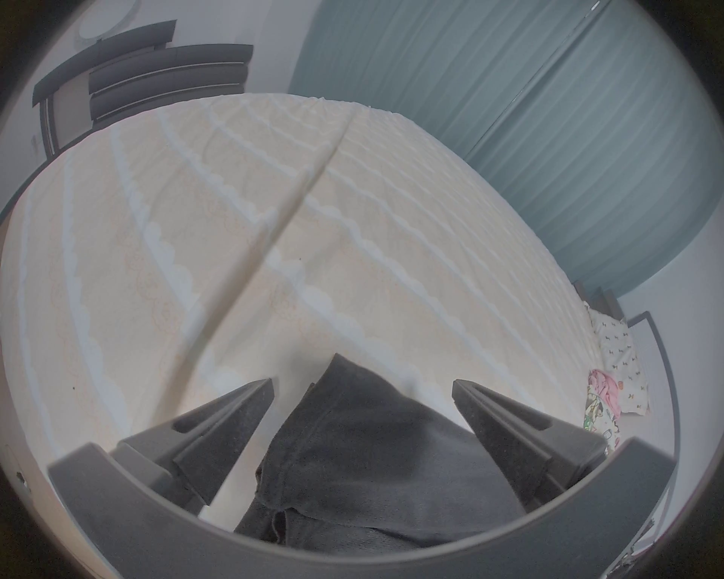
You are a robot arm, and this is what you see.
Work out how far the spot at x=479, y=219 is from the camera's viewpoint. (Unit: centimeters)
39 centimeters
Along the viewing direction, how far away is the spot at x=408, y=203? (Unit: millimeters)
266 millimeters
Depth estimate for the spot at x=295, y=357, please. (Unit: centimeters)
11 centimeters
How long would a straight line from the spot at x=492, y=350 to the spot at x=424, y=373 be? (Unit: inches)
4 inches
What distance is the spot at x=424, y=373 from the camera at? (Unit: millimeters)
144 millimeters
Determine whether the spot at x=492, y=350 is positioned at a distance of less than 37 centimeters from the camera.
yes
